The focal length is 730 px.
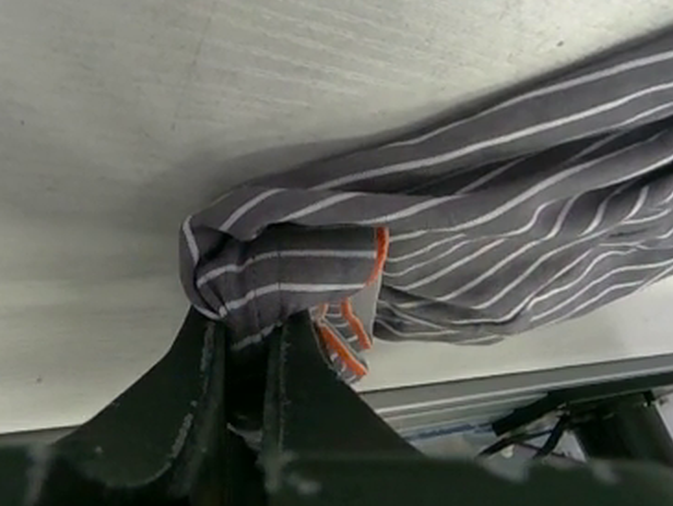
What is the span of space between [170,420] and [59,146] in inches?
1.97

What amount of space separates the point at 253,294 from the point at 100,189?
0.034 meters

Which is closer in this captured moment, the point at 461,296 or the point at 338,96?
the point at 338,96

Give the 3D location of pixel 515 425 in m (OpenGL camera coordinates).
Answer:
(0.122, -0.118, -0.510)

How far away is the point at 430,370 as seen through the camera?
0.323 metres

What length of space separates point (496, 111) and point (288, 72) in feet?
0.155

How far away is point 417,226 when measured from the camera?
0.484ft

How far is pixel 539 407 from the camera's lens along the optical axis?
1.617 ft

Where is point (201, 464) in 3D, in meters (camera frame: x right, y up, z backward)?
(-0.013, -0.020, -0.070)

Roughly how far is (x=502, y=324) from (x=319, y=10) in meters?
0.141

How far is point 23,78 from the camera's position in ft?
0.310

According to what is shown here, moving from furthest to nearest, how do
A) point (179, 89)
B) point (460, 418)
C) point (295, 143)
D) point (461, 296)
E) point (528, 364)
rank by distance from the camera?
point (460, 418), point (528, 364), point (461, 296), point (295, 143), point (179, 89)

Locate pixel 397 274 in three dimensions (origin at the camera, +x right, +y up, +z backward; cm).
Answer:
(1.4, -0.5, -17.7)

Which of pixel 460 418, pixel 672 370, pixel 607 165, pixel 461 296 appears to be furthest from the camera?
pixel 672 370

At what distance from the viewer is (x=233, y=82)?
0.359 feet

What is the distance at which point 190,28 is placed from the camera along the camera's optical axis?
97 mm

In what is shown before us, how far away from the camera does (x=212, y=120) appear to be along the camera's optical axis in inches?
4.58

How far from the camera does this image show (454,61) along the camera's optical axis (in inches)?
4.87

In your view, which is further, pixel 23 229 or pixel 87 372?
pixel 87 372

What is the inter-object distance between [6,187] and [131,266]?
0.041 meters

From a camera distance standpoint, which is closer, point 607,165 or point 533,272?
point 607,165

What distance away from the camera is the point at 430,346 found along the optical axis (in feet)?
0.947

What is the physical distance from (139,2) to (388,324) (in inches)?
5.24
